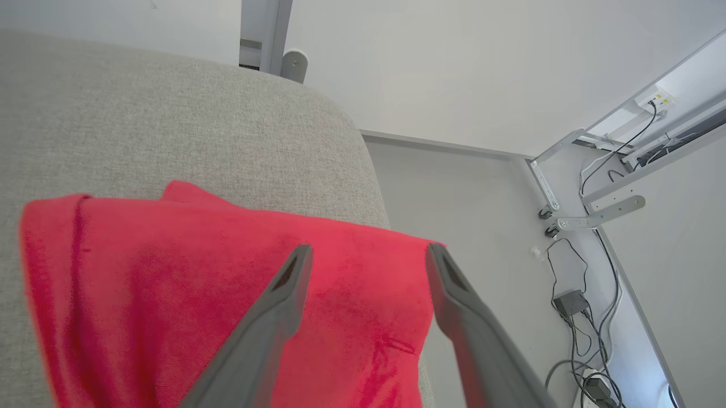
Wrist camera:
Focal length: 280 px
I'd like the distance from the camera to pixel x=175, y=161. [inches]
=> The depth is 9.5 inches.
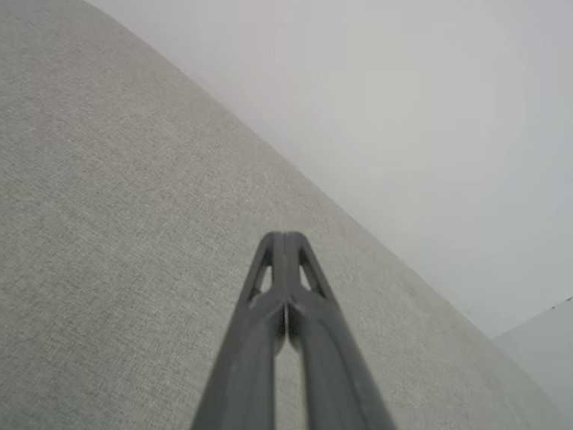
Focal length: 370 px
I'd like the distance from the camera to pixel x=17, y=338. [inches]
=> The depth is 6.4 inches.
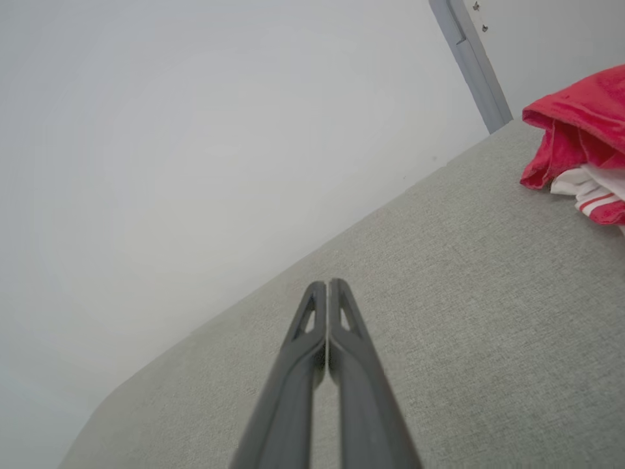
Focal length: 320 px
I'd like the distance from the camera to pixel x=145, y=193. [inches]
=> The depth is 24.6 inches.
